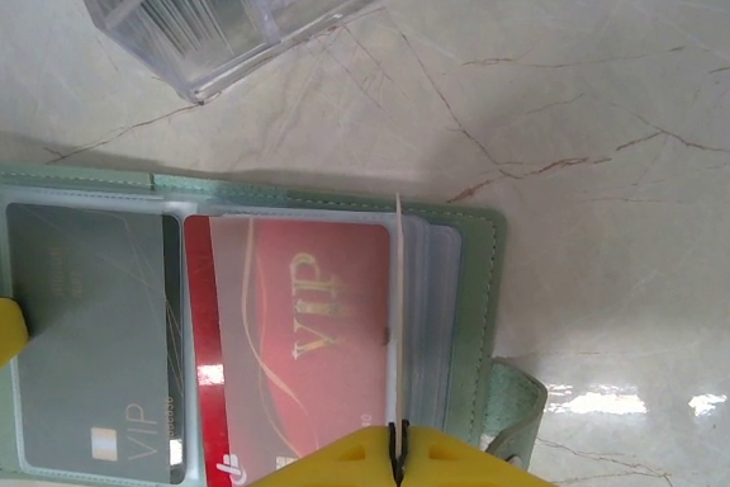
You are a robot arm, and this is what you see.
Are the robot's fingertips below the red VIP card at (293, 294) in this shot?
yes
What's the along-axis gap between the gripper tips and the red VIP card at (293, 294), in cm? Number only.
4.4
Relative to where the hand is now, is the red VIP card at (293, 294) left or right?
left
